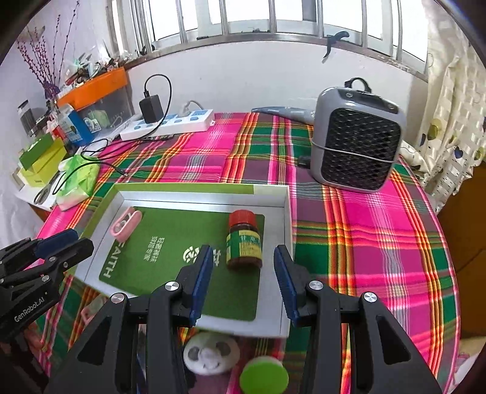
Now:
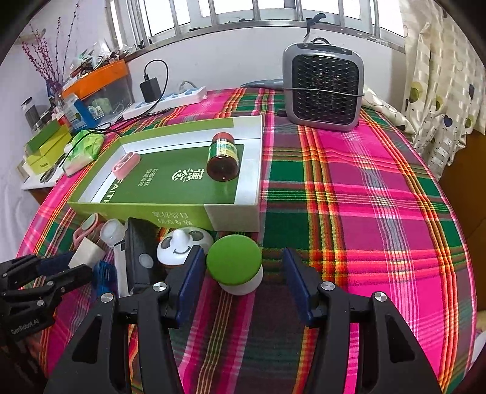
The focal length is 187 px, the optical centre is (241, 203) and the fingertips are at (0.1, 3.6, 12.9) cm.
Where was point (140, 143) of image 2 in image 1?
[141, 194]
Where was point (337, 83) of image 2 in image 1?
[376, 147]
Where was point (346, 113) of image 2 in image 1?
[377, 180]
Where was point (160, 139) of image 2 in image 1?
[165, 194]
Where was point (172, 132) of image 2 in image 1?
[179, 190]
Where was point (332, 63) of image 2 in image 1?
[377, 124]
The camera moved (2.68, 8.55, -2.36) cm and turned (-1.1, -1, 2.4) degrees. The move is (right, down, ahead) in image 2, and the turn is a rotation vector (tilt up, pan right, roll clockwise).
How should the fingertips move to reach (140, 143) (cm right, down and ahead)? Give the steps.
Same point in image 1: (141, 194)
Lens distortion: too large to triangulate
Depth by eye ≈ 26.0 cm
Right of the camera ≈ -16.3 cm
Down from the camera ≈ -9.7 cm
Offset = (right, down, depth) - fingertips = (-16.3, -9.7, 26.0) - (0.1, 3.6, 12.9) = (-16.4, -13.3, 13.1) cm
Between the fingers? no
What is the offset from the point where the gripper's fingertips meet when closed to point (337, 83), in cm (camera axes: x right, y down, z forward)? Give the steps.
Same point in image 1: (376, 147)
Lens distortion: too large to triangulate
Depth by eye ≈ 18.5 cm
Right of the camera ≈ 12.6 cm
Down from the camera ≈ -15.9 cm
Offset = (right, down, depth) - fingertips = (12.6, -15.9, 18.5) - (0.1, 3.6, 12.9) = (12.5, -19.5, 5.6) cm
Between the fingers? no
